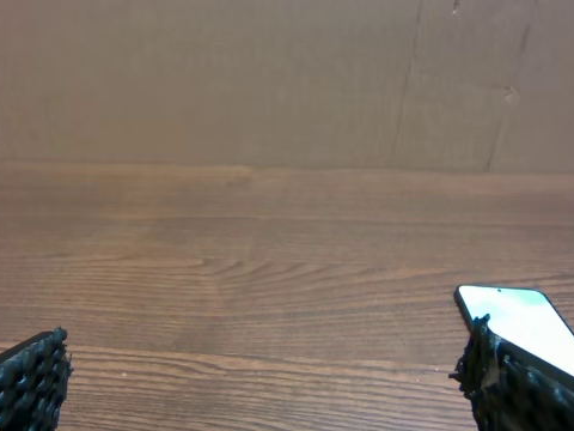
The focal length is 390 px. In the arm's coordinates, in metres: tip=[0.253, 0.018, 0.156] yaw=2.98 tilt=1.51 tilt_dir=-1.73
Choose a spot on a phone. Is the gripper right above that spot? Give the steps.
Phone: pixel (527, 322)
Going straight down, the gripper lands: below the picture
Error right in the picture: about 0.225 m
Error up in the picture: about 0.164 m
Picture right, in the arm's axes = (cos(yaw), sin(yaw)) = (cos(2.98), sin(2.98)) = (-0.987, 0.161)
Picture up, in the arm's axes = (-sin(yaw), cos(yaw)) = (-0.161, -0.987)
Move = error right * picture right + error up * picture up = 0.225 * (-0.987, 0.161) + 0.164 * (-0.161, -0.987) = (-0.248, -0.126) m
Goal = tip + move = (0.253, 0.018) + (-0.248, -0.126) = (0.005, -0.108) m
Distance to move = sqrt((-0.248)^2 + (-0.126)^2) = 0.278 m
Lined up (within 0.02 m)? 0.278 >= 0.02, so no
